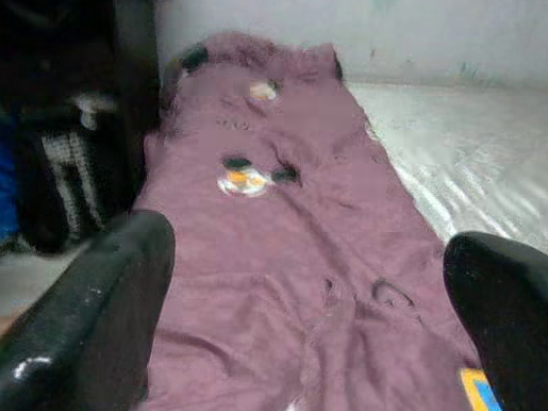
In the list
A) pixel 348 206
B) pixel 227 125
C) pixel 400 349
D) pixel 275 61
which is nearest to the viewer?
pixel 400 349

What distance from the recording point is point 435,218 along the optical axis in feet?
2.15

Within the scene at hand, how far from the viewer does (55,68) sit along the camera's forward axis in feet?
3.20

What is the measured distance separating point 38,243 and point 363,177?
90.9 centimetres

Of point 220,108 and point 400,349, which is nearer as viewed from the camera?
point 400,349

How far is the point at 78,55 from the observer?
96.7cm

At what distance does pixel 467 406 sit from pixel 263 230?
32.1 cm

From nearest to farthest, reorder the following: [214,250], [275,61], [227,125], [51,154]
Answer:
[214,250] → [227,125] → [51,154] → [275,61]

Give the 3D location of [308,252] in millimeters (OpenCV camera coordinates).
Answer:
(42, 58, 531)

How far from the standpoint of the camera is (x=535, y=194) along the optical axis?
0.74 meters

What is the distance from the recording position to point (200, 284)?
1.526 ft

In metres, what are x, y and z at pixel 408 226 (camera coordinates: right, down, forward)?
(0.181, 0.028, 0.575)

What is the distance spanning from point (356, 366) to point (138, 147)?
3.271ft

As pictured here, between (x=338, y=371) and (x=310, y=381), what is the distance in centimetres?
2.1

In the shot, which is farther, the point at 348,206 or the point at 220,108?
the point at 220,108

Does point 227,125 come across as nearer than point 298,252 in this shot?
No

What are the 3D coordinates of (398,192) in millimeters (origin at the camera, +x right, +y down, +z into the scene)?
(194, -21, 666)

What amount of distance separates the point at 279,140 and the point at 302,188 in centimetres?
20.2

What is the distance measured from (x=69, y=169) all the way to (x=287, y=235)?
2.501 ft

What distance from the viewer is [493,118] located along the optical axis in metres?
1.11

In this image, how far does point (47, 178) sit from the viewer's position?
1086mm

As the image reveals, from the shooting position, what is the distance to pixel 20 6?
0.87 m

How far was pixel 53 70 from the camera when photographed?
977 mm
